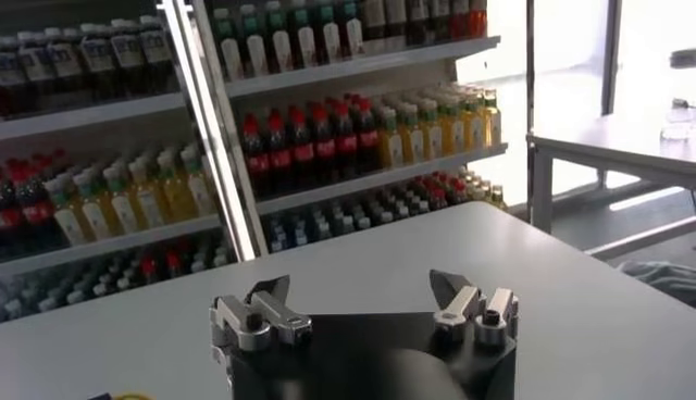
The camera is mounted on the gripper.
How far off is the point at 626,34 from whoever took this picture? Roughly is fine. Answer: Roughly 198 centimetres.
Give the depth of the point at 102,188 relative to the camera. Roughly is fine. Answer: Somewhere near 104 centimetres.
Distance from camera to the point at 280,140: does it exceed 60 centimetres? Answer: yes
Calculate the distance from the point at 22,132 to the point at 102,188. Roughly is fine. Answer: Estimated: 22 centimetres.
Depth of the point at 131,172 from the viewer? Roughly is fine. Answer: Around 105 centimetres.
